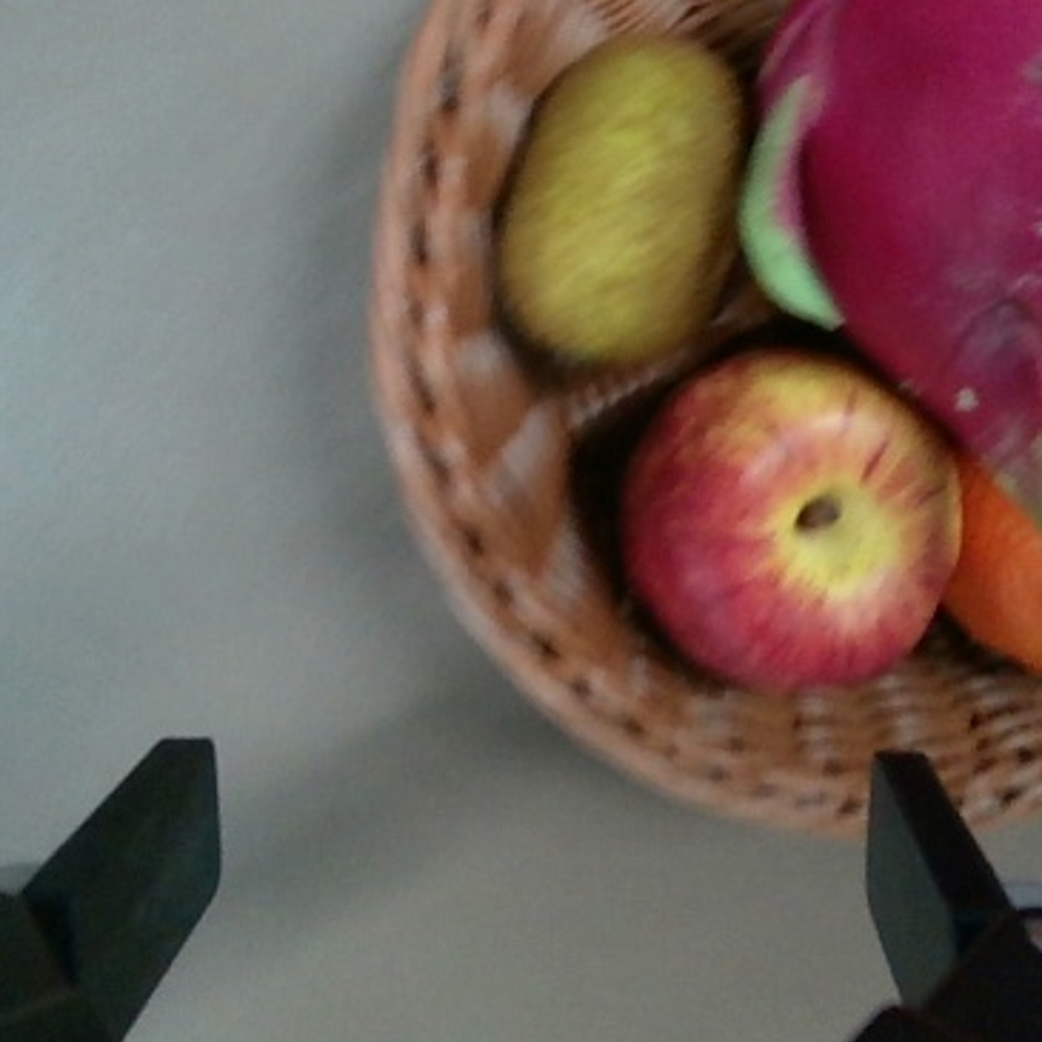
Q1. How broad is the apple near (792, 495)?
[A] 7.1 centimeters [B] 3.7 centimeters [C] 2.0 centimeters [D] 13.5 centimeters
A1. [A] 7.1 centimeters

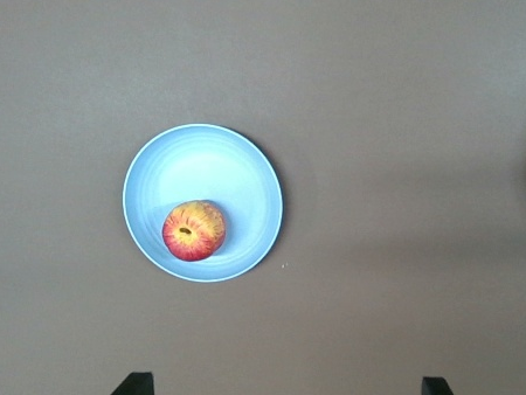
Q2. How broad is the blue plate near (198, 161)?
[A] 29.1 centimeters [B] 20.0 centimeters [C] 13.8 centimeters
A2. [B] 20.0 centimeters

